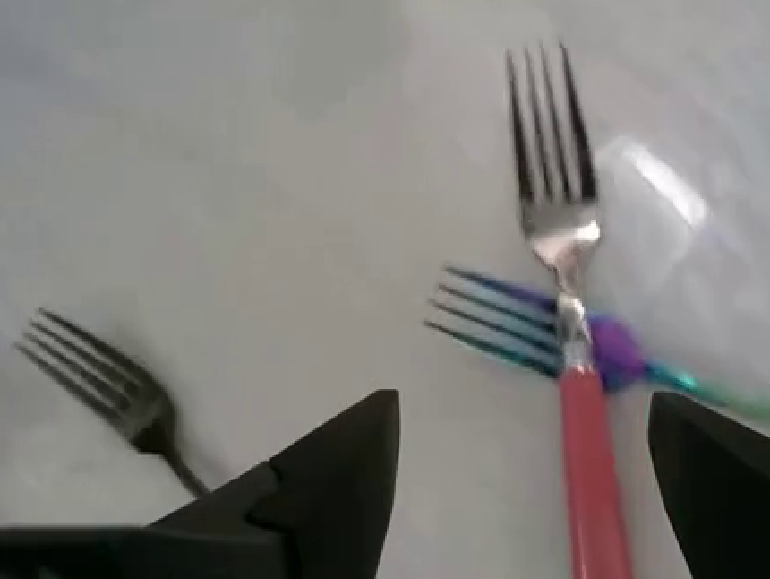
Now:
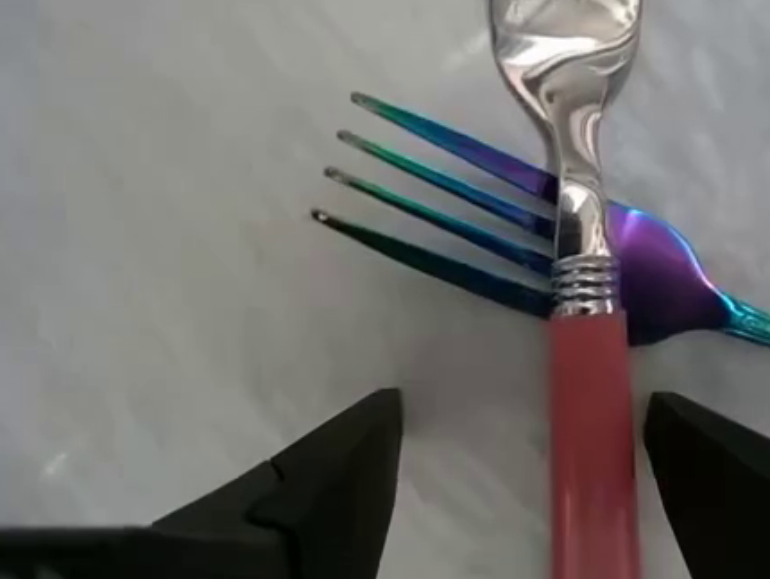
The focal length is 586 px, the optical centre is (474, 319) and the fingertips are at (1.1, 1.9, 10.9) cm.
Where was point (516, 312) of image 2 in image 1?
[541, 369]
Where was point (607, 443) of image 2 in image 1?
[599, 458]
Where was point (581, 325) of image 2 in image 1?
[575, 373]
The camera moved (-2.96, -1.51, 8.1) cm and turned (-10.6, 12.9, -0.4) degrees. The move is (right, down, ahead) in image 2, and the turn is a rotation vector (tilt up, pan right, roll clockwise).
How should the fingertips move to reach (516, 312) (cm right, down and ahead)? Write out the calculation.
Match in image 1: (541, 369)
Lens distortion: small
Without the rotation = (541, 369) rotated by (10.6, -12.9, 0.4) degrees = (408, 260)
Disparity in x = 408 - 516 = -108 px
Pixels from centre = 408 - 474 = -66 px
Depth = (focal length * move right - pixels from centre * move ahead) / disparity = (586 * (-2.96) - (-66) * 8.1) / (-108) = (-1734.56 - (-534.6)) / (-108) = -1199.96 / (-108) = 11.1 cm
Right of the camera = (x - centre x) * depth / focal length = (516 - 474) * 11.1 / 586 = 0.8 cm
Down from the camera = (y - centre y) * depth / focal length = (312 - 319) * 11.1 / 586 = -0.1 cm
Offset = (right, down, depth) - fingertips = (0.8, -0.1, 11.1) - (1.1, 1.9, 10.9) = (-0.3, -2.0, 0.2) cm
Between the fingers? maybe
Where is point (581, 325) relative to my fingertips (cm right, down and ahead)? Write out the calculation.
Match in image 1: (575, 373)
Lens distortion: small
Without the rotation = (575, 373) rotated by (10.6, -12.9, 0.4) degrees = (442, 264)
Disparity in x = 442 - 581 = -139 px
Pixels from centre = 442 - 474 = -32 px
Depth = (focal length * move right - pixels from centre * move ahead) / disparity = (586 * (-2.96) - (-32) * 8.1) / (-139) = (-1734.56 - (-259.2)) / (-139) = -1475.36 / (-139) = 10.6 cm
Right of the camera = (x - centre x) * depth / focal length = (581 - 474) * 10.6 / 586 = 1.9 cm
Down from the camera = (y - centre y) * depth / focal length = (325 - 319) * 10.6 / 586 = 0.1 cm
Offset = (right, down, depth) - fingertips = (1.9, 0.1, 10.6) - (1.1, 1.9, 10.9) = (0.8, -1.8, -0.3) cm
Between the fingers? maybe
